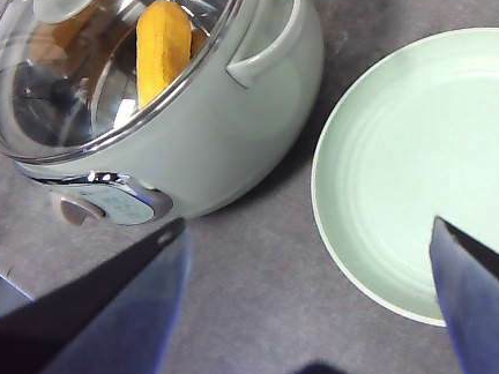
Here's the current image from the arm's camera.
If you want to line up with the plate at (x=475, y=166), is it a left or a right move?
right
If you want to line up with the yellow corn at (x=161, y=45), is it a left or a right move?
left
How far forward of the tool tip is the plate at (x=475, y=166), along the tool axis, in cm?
19.4cm
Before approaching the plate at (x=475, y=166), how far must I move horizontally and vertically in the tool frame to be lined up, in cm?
right 10.8cm, down 7.3cm
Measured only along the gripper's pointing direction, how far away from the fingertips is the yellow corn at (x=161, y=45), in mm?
290mm
